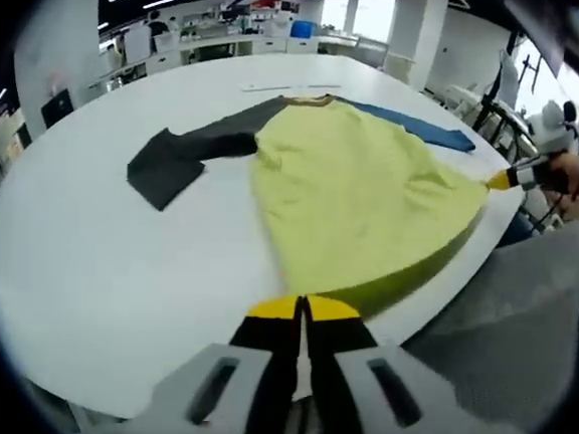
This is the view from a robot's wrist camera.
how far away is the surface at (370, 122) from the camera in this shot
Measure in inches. 14 in.
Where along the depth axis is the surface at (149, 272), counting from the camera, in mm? 174 mm.
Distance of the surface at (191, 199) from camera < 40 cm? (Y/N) Y.
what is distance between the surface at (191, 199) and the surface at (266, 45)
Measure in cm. 240 cm.
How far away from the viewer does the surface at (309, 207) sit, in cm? 23 cm.
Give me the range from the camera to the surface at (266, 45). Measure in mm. 1764 mm.
